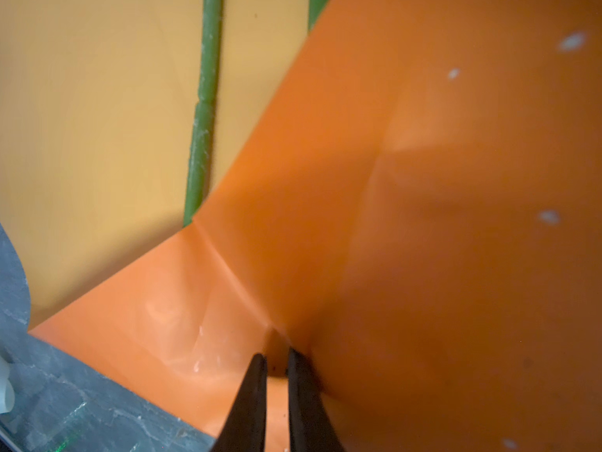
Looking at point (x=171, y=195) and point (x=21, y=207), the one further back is point (x=21, y=207).
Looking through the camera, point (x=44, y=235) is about 13.7cm away.
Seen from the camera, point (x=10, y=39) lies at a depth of 10.9cm.
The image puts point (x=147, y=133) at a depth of 9.6cm.
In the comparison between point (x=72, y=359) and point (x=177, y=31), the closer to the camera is point (x=177, y=31).
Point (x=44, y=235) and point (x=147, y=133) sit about 10.4cm from each other.
